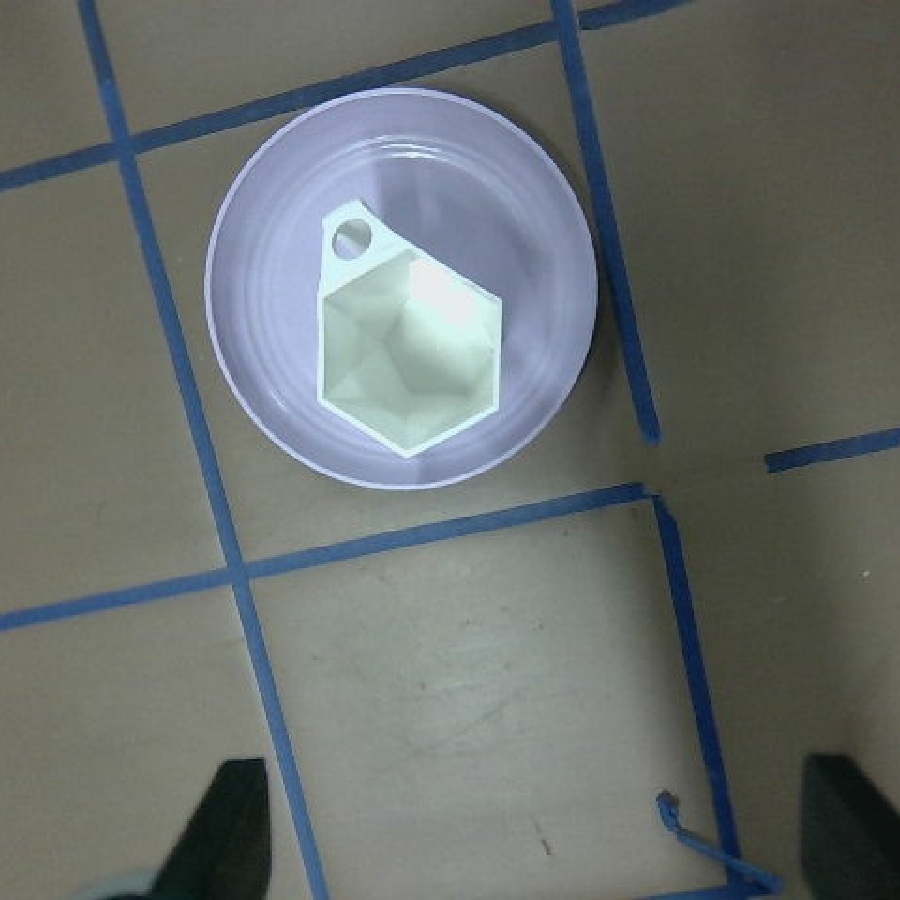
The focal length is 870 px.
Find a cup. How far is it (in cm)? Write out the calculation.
Location: (407, 347)
Edges: (410, 244), (410, 454)
Apparent span = 454 - 244 = 210 px
True span ≈ 10.3 cm
Distance = focal length * true span / apparent span = 870 * 10.3 / 210 = 42.7 cm
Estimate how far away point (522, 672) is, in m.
0.485
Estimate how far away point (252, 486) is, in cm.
48.3
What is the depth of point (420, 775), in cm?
49.9
